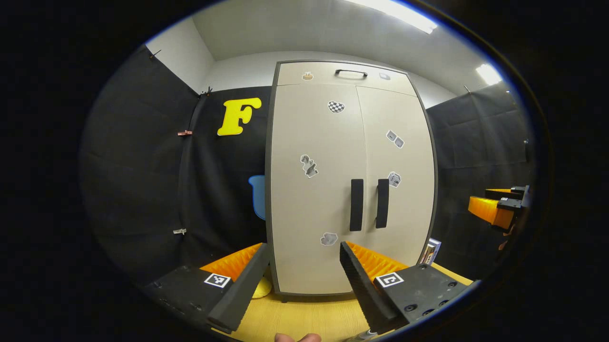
What's the distance from my viewpoint to the cabinet at pixel (349, 142)? ~37.2 centimeters
Is the spot at pixel (173, 169) or the spot at pixel (213, 220) the nearer one? the spot at pixel (173, 169)
How far is the spot at pixel (259, 232) from where the picture was taken? ~84.9 centimeters
From the camera, how far is the spot at pixel (218, 222)? ~81.5 centimeters
Is the spot at pixel (381, 205) or the spot at pixel (232, 204) the nearer one? the spot at pixel (381, 205)
Tell me the distance from the viewpoint to the spot at pixel (187, 185). ~75.4 centimeters
Distance between the spot at pixel (259, 232) and the spot at pixel (232, 204) please ~25.3 centimeters
